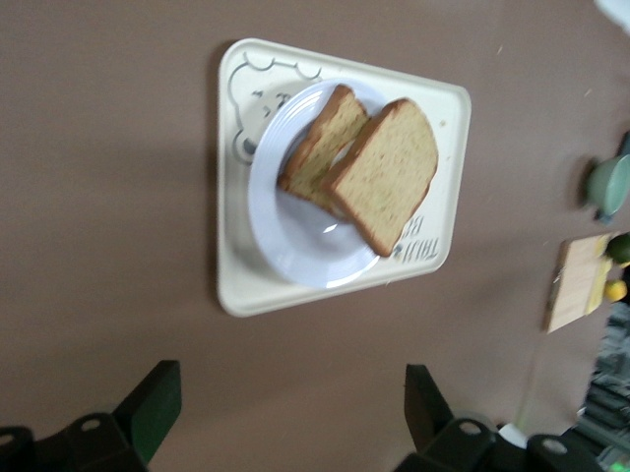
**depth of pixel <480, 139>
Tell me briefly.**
Roughly 59.8 cm.

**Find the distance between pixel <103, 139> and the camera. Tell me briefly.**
Pixel <103, 139> sits about 29.6 cm away.

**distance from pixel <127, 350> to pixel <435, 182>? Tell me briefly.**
44.1 cm or so.

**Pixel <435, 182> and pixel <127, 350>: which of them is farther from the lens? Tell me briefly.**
I think pixel <435, 182>.

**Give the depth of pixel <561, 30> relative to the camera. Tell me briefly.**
Roughly 67.0 cm.

